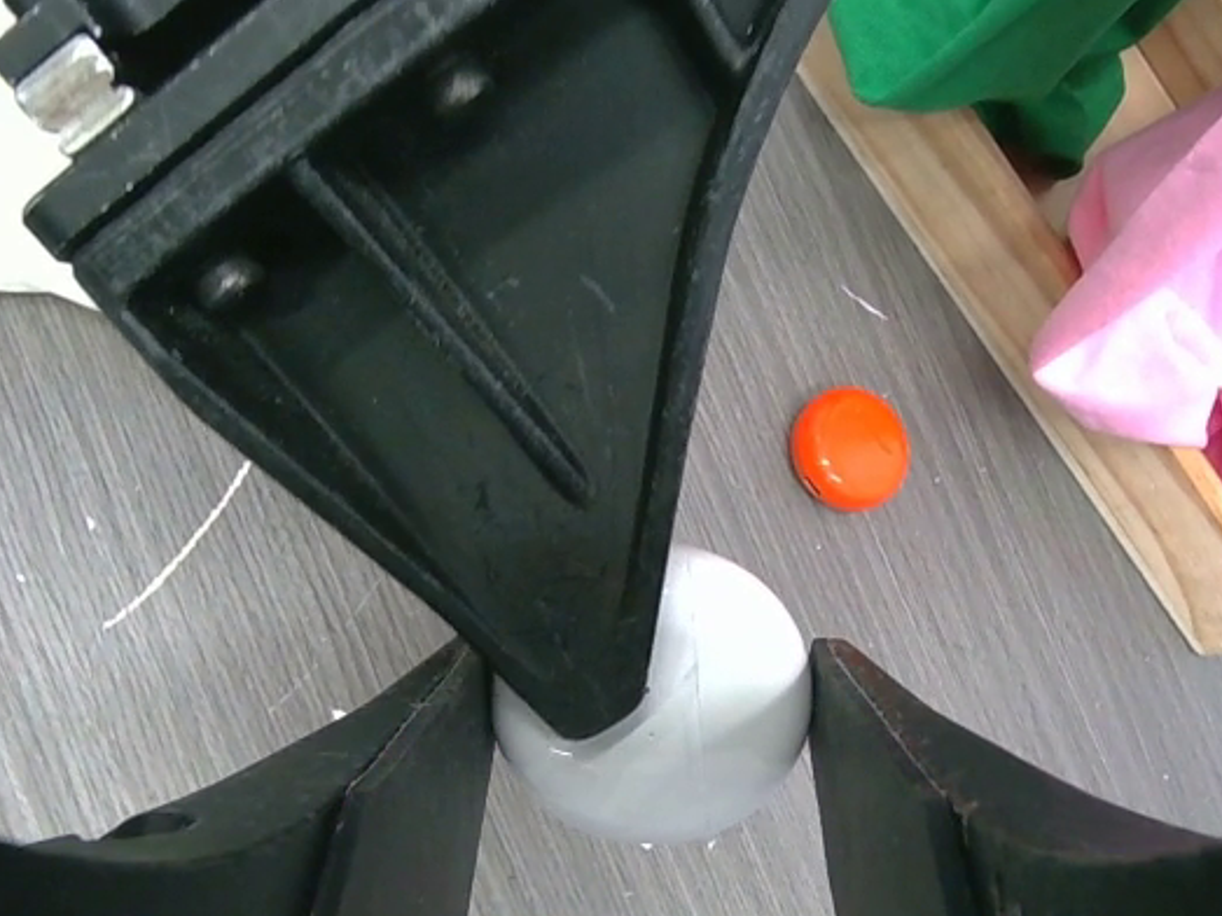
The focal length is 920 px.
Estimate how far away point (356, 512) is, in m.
0.101
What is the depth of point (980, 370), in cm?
41.9
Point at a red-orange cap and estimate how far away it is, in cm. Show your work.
Position in the image: (851, 447)
Endpoints: (808, 406), (894, 492)
Apparent span = sqrt((894 - 808)^2 + (492 - 406)^2) = 122 px
Real span: about 4.8 cm
Depth = focal length * real span / apparent span = 920 * 4.8 / 122 = 36.2 cm
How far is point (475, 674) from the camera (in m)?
0.130
